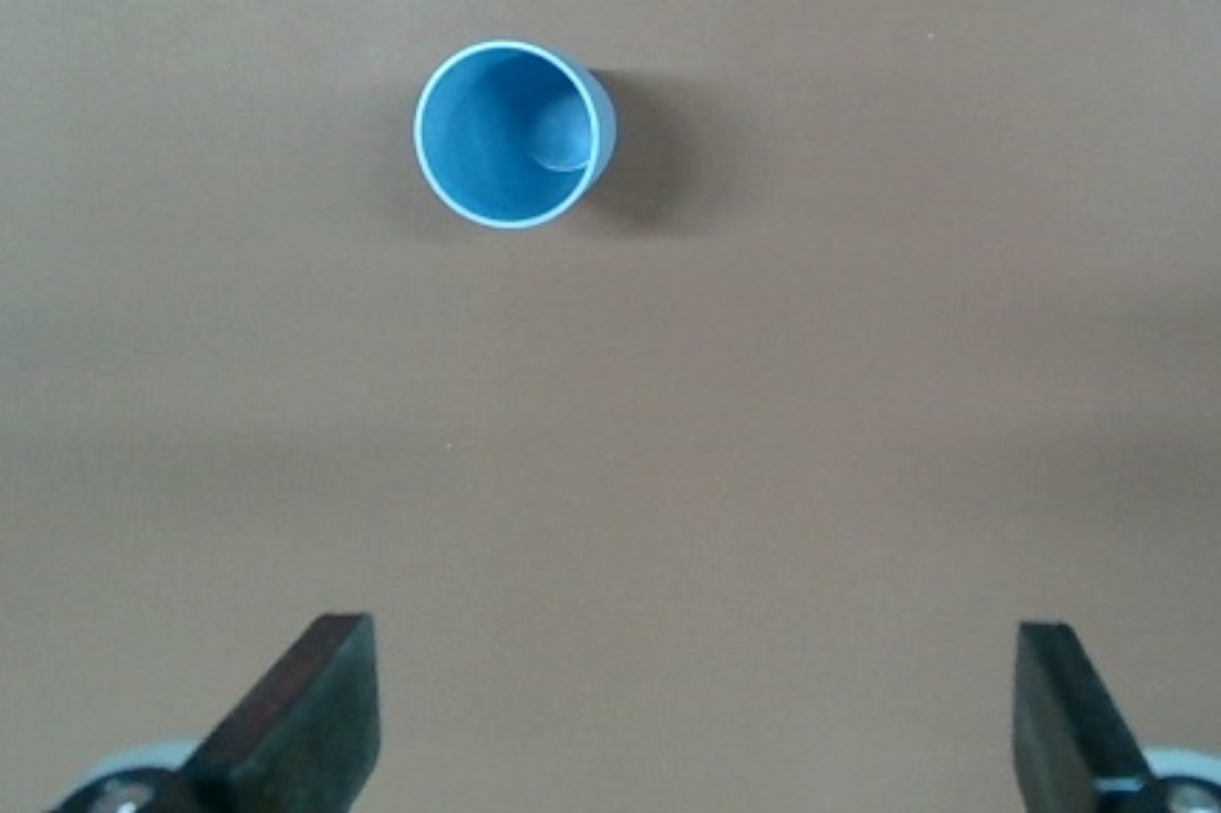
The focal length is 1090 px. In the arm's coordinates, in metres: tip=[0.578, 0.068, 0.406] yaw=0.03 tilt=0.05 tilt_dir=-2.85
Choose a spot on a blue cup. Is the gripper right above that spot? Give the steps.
Blue cup: pixel (510, 119)
Spot straight below the gripper: (785, 266)
Offset right in the picture: about -0.138 m
Offset up in the picture: about 0.078 m
Picture right, in the arm's axes = (cos(yaw), sin(yaw)) = (cos(0.03), sin(0.03)) = (1.000, 0.030)
Picture up, in the arm's axes = (-sin(yaw), cos(yaw)) = (-0.030, 1.000)
Move = offset right * picture right + offset up * picture up = -0.138 * (1.000, 0.030) + 0.078 * (-0.030, 1.000) = (-0.140, 0.074) m
Goal = tip + move = (0.578, 0.068) + (-0.140, 0.074) = (0.438, 0.142) m
Distance to move = sqrt((-0.140)^2 + 0.074^2) = 0.158 m
Lined up (within 0.02 m)? 0.158 >= 0.02, so no
